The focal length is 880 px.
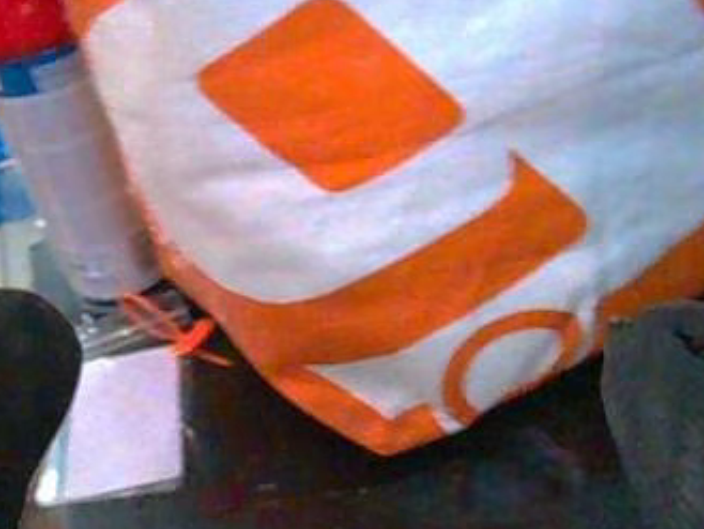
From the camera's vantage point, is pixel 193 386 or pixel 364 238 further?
pixel 193 386

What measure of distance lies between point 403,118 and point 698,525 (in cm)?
18.9

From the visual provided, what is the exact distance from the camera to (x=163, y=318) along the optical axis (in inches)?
16.37

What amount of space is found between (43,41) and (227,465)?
18.7 cm

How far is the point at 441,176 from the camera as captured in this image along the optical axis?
0.270m

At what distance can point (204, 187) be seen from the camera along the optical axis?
279mm

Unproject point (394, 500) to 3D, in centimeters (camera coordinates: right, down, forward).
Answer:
(1.6, 8.8, 32.7)

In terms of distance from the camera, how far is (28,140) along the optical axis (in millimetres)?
366

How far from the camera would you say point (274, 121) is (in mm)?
258

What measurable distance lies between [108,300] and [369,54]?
23.5cm

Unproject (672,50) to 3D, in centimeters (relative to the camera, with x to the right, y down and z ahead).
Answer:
(9.6, -6.5, 27.3)

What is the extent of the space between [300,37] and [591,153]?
0.102 meters

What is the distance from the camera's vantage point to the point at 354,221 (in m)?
0.275

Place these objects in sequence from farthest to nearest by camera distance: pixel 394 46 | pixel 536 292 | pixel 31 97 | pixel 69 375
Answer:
pixel 31 97 → pixel 536 292 → pixel 394 46 → pixel 69 375

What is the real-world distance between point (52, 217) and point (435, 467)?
208 millimetres

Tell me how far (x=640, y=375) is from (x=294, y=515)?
0.254m

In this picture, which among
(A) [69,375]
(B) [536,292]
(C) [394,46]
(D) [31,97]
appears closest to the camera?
(A) [69,375]

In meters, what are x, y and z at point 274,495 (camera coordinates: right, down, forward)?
(-0.030, 0.090, 0.335)

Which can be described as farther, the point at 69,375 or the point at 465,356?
the point at 465,356

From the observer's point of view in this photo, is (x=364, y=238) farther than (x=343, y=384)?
No

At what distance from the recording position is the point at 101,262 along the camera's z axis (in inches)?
16.17

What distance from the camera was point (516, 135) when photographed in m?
0.270

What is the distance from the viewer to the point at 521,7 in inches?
9.85
